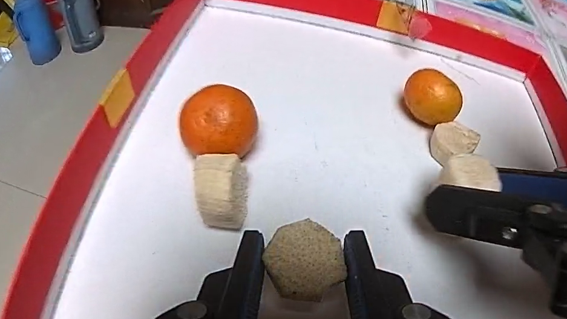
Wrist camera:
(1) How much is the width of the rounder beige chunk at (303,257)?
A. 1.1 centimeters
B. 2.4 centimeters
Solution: B
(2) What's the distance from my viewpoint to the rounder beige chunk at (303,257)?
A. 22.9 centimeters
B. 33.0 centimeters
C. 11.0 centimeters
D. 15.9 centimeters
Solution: C
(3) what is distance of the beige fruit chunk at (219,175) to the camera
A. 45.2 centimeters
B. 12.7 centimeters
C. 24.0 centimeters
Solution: B
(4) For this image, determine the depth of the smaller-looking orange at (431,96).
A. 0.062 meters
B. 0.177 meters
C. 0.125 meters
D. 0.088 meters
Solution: B
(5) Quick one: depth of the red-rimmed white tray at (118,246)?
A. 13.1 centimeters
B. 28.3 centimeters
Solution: A
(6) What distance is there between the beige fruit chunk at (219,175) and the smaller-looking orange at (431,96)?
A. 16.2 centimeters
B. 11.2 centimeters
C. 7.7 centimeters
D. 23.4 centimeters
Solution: B
